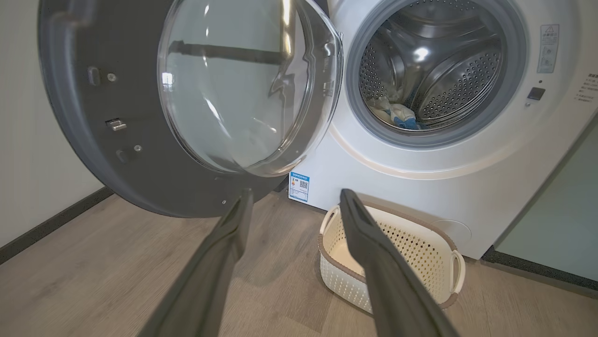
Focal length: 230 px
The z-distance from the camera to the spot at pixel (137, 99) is 22 cm.
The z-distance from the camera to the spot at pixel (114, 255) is 65 cm.
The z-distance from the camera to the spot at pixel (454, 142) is 51 cm.
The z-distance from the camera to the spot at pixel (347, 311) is 53 cm.
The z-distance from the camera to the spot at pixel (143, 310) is 53 cm.
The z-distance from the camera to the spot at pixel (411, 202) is 61 cm.
